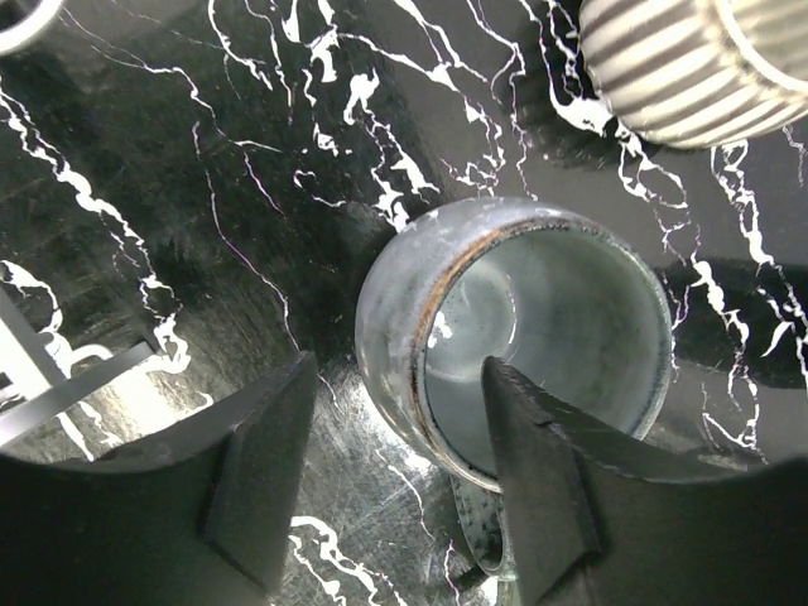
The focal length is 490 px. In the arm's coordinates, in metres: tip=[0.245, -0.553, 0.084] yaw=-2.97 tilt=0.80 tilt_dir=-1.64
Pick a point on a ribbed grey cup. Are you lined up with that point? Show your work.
Ribbed grey cup: pixel (695, 72)
Spot straight below the gripper: (399, 371)
Offset right in the image ≈ 0.098 m
Offset up in the image ≈ 0.097 m
Image right, in the arm's axes = (cos(yaw), sin(yaw)) = (cos(-2.97), sin(-2.97)) = (-0.985, -0.171)
Image up, in the arm's axes = (-sin(yaw), cos(yaw)) = (0.171, -0.985)
Move = offset right · image right + offset up · image up = 0.098 · (-0.985, -0.171) + 0.097 · (0.171, -0.985) = (-0.080, -0.112) m
New position = tip + move = (0.245, -0.553) + (-0.080, -0.112) = (0.165, -0.665) m
Length of the move = √((-0.080)² + (-0.112)²) = 0.138 m
Lined up (within 0.02 m)? 0.138 ≥ 0.02, so no
